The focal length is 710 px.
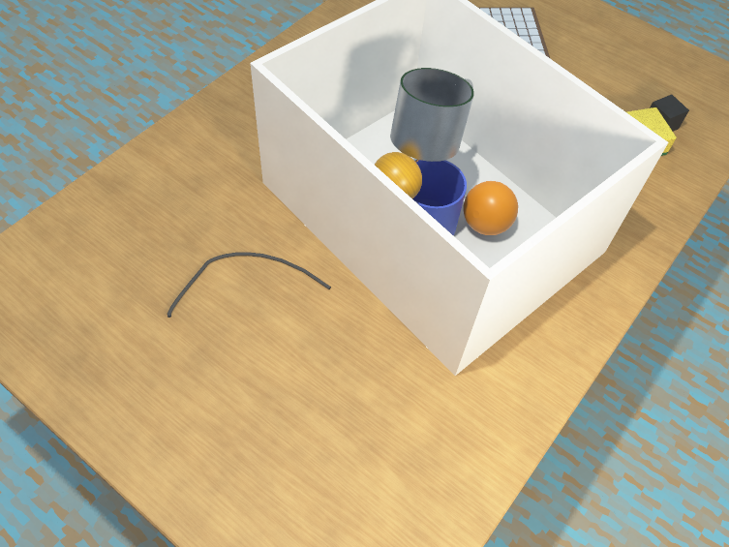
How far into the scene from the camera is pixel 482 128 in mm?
1047

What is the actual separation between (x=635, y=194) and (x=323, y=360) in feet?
1.44

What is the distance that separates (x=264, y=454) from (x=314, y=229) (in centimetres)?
31.9

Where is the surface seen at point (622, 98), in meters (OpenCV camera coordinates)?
(0.428, -0.291, 1.178)

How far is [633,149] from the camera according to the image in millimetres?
849

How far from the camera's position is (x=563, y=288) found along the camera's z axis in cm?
96.3

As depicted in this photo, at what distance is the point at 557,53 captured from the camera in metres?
1.23

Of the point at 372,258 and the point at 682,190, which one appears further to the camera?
the point at 682,190

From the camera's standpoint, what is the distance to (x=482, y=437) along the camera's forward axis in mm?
841

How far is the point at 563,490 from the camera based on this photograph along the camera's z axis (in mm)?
1449

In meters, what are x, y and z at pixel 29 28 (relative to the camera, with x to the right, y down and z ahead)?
(-1.008, -0.737, 2.144)

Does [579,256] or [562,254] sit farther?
[579,256]

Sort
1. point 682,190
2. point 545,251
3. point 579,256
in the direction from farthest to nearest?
point 682,190, point 579,256, point 545,251

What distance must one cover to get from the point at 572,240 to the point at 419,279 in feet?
0.60

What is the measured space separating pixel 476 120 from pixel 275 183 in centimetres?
31.1

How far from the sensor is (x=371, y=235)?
853 millimetres

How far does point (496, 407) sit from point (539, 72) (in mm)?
424

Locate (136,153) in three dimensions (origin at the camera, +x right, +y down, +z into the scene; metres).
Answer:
(-0.340, -0.179, 1.058)

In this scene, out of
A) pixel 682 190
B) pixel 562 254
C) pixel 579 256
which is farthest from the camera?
pixel 682 190

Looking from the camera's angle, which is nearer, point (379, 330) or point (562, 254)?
point (562, 254)

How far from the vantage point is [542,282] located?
86.1 centimetres

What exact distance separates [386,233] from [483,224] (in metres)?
0.20

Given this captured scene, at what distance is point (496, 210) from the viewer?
3.099 feet
